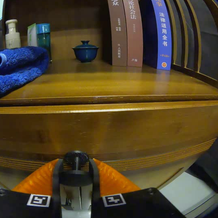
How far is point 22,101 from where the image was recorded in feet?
0.372

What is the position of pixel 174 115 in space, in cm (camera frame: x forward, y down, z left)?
(13.1, 0.7, -7.2)

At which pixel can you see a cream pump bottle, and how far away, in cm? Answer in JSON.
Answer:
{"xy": [13, 34], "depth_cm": 23.4}

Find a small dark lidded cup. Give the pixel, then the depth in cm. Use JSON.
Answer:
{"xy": [85, 51], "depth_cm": 30.3}

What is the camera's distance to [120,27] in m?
0.251

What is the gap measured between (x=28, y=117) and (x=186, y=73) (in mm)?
344

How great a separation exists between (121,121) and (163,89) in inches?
3.14

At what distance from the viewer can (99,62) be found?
33.9 centimetres

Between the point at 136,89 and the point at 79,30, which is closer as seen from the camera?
the point at 136,89

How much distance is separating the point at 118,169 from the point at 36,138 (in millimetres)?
102

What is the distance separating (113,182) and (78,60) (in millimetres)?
369

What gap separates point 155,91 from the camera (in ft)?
0.483

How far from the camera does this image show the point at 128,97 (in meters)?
0.130

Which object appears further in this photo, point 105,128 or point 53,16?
point 53,16

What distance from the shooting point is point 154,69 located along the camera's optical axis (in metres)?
0.289

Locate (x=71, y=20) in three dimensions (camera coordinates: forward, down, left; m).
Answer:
(0.341, -0.342, 0.103)

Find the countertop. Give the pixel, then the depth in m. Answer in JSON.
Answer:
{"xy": [106, 84], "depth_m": 0.161}

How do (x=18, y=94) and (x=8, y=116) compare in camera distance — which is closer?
(x=8, y=116)

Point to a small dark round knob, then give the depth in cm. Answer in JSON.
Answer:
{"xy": [76, 158], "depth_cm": 12.5}

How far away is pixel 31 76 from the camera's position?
0.561ft

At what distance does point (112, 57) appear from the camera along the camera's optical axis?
29.1 cm
